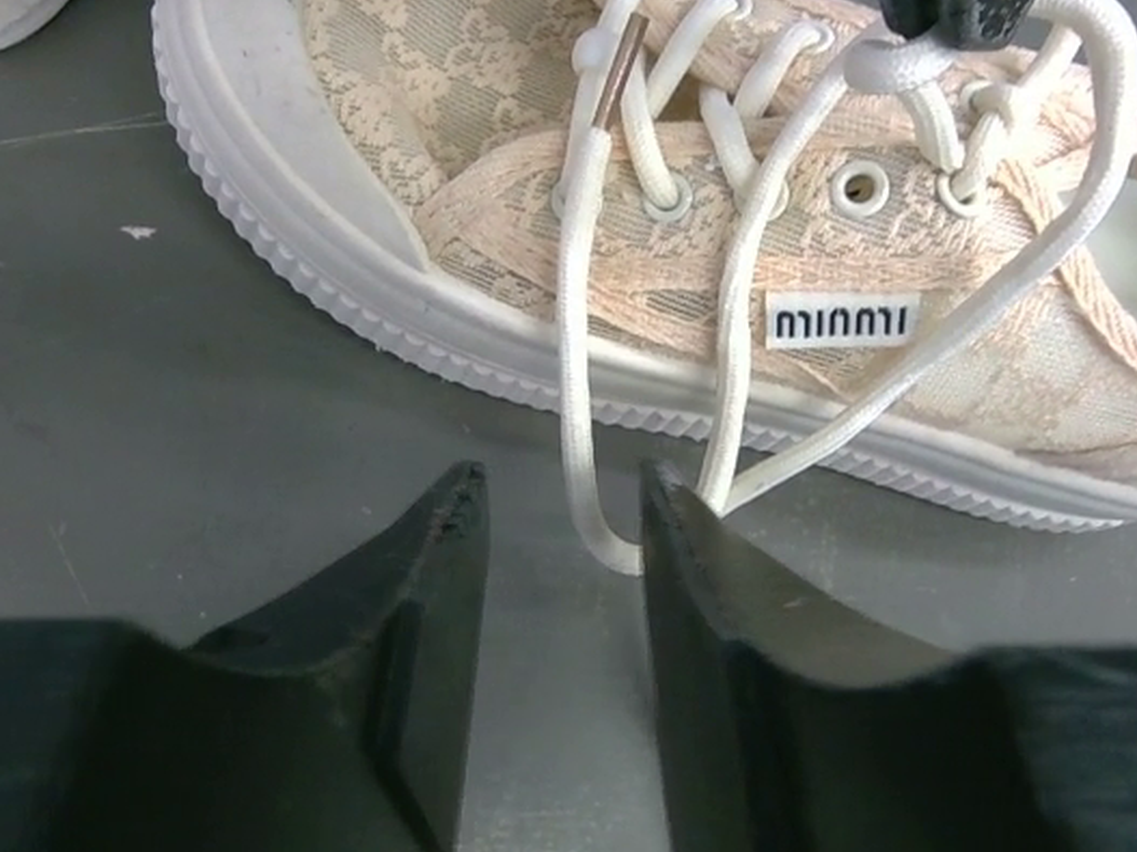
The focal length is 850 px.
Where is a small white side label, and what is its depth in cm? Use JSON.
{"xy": [799, 320], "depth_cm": 14.2}
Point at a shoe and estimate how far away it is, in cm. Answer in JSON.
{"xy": [868, 259], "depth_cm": 13.7}
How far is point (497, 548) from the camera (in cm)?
18.9
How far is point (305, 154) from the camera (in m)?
0.143
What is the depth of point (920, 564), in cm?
20.5
